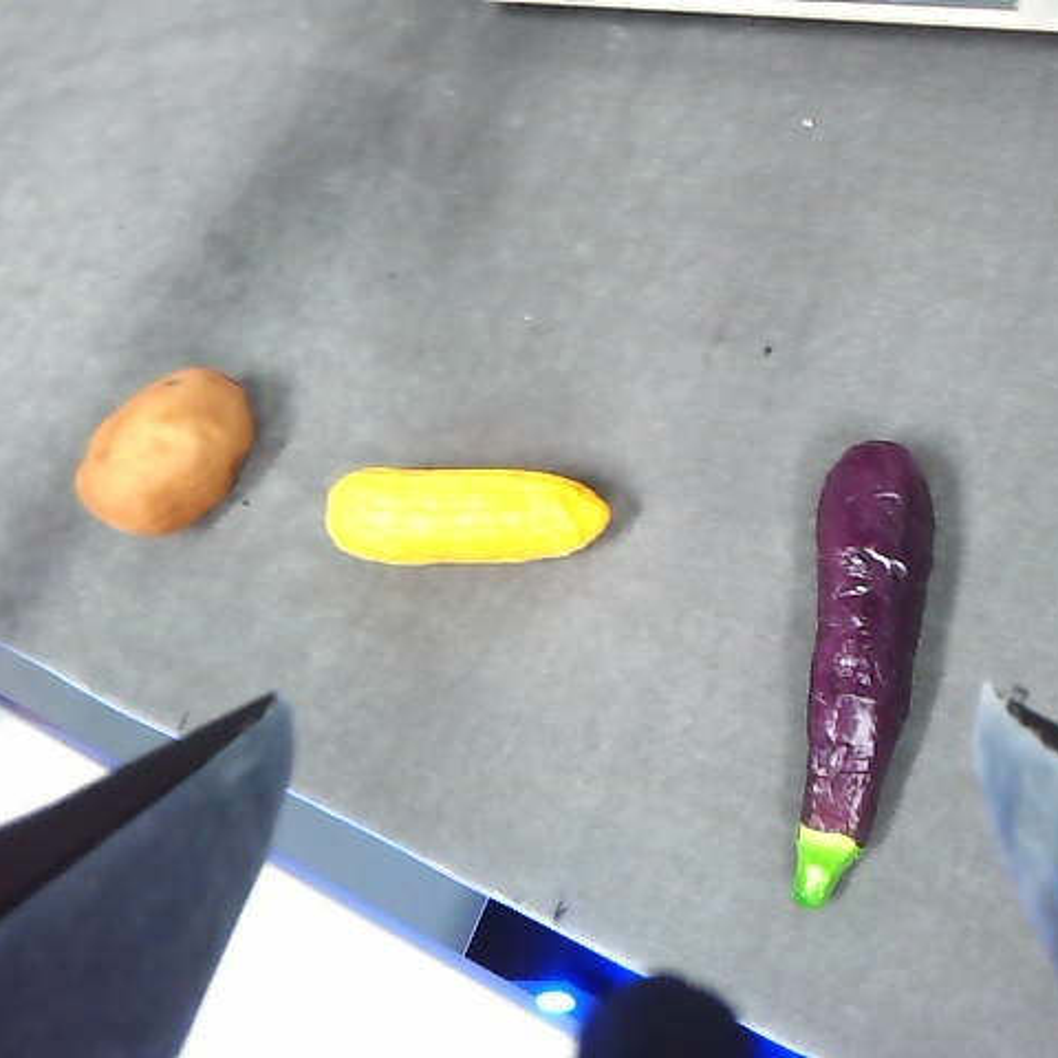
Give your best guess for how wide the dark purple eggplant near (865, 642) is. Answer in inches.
Roughly 1.4 inches.
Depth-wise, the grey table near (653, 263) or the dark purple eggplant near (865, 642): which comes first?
The dark purple eggplant.
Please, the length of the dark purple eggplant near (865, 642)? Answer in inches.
Roughly 6.0 inches.
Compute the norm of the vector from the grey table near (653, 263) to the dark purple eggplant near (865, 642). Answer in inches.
Roughly 8.6 inches.
